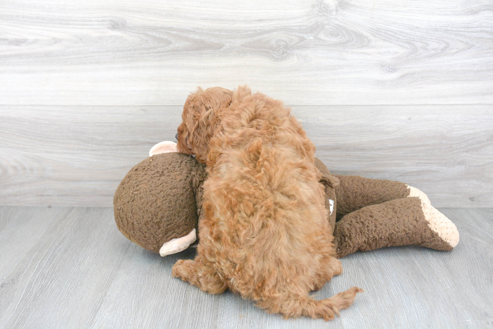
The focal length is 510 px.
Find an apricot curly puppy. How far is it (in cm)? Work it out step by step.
Location: (259, 206)
Opposite edges: (221, 88), (293, 315)
Span in the image = √((293 − 221)² + (315 − 88)²) = 238 px
Physical span ≈ 29.5 cm
Distance from the camera = focal length × physical span / span in the image = 510 × 29.5 / 238 = 63.2 cm
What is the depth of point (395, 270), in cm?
73.0
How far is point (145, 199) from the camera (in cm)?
71.3
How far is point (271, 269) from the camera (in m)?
0.60
